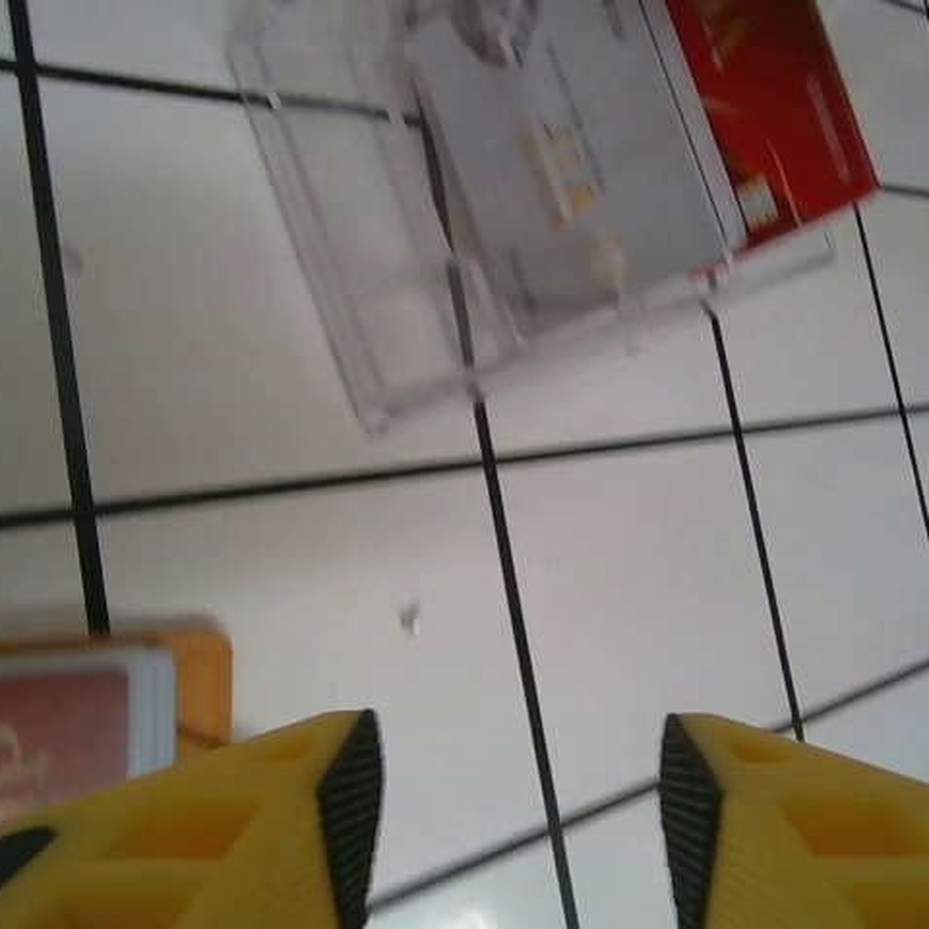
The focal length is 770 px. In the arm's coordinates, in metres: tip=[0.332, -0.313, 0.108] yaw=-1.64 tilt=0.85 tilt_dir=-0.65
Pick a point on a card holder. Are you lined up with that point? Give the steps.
Card holder: at (200, 678)
Spot straight below the gripper: (290, 697)
Offset right in the picture: about -0.020 m
Offset up in the picture: about 0.006 m
Picture right, in the arm's axes = (cos(yaw), sin(yaw)) = (cos(-1.64), sin(-1.64)) = (-0.069, -0.998)
Picture up, in the arm's axes = (-sin(yaw), cos(yaw)) = (0.998, -0.069)
Move = offset right * picture right + offset up * picture up = -0.020 * (-0.069, -0.998) + 0.006 * (0.998, -0.069) = (0.007, 0.020) m
New position = tip + move = (0.332, -0.313) + (0.007, 0.020) = (0.339, -0.293) m
Length of the move = sqrt(0.007^2 + 0.020^2) = 0.021 m
Lined up (within 0.02 m)? 0.021 >= 0.02, so no
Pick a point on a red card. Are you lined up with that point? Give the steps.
Red card: at (10, 775)
Spot straight below the gripper: (290, 697)
Offset right in the picture: about -0.053 m
Offset up in the picture: about -0.011 m
Picture right, in the arm's axes = (cos(yaw), sin(yaw)) = (cos(-1.64), sin(-1.64)) = (-0.069, -0.998)
Picture up, in the arm's axes = (-sin(yaw), cos(yaw)) = (0.998, -0.069)
Move = offset right * picture right + offset up * picture up = -0.053 * (-0.069, -0.998) + (-0.011) * (0.998, -0.069) = (-0.007, 0.054) m
New position = tip + move = (0.332, -0.313) + (-0.007, 0.054) = (0.325, -0.259) m
Length of the move = sqrt((-0.007)^2 + 0.054^2) = 0.054 m
Lined up (within 0.02 m)? 0.054 >= 0.02, so no
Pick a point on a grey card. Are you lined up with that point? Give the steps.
Grey card: at (552, 175)
Spot straight below the gripper: (290, 697)
Offset right in the picture: about 0.044 m
Offset up in the picture: about 0.125 m
Picture right, in the arm's axes = (cos(yaw), sin(yaw)) = (cos(-1.64), sin(-1.64)) = (-0.069, -0.998)
Picture up, in the arm's axes = (-sin(yaw), cos(yaw)) = (0.998, -0.069)
Move = offset right * picture right + offset up * picture up = 0.044 * (-0.069, -0.998) + 0.125 * (0.998, -0.069) = (0.122, -0.053) m
New position = tip + move = (0.332, -0.313) + (0.122, -0.053) = (0.454, -0.366) m
Length of the move = sqrt(0.122^2 + (-0.053)^2) = 0.133 m
Lined up (within 0.02 m)? 0.133 >= 0.02, so no
